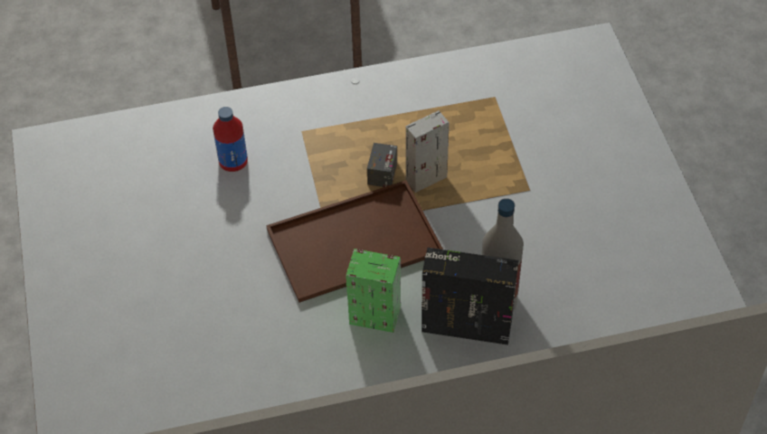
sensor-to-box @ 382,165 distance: 2.76 m
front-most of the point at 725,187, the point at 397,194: the point at 397,194
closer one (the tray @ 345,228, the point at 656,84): the tray @ 345,228
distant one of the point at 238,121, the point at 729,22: the point at 729,22
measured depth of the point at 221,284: 2.65 m
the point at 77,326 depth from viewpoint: 2.60 m
